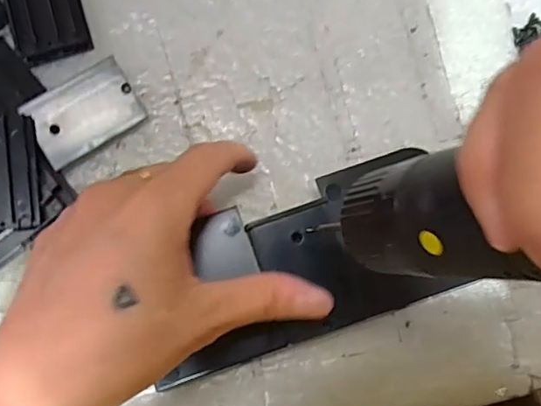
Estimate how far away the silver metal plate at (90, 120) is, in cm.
28.0
